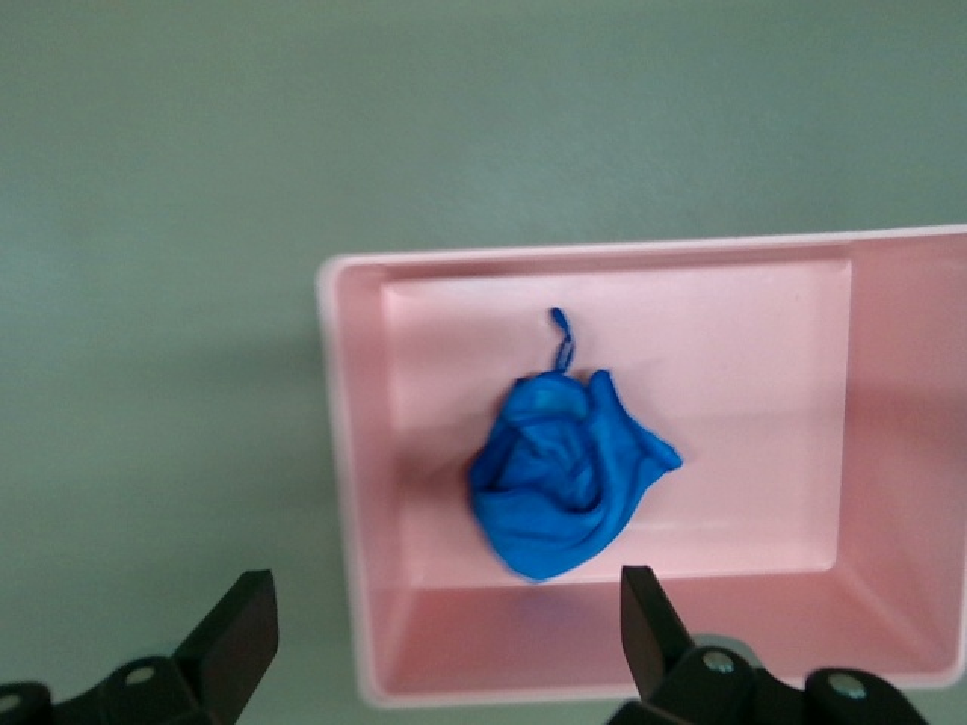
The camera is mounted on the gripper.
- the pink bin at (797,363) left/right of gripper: right
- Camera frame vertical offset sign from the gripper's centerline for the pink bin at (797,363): up
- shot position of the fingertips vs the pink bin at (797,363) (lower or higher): lower
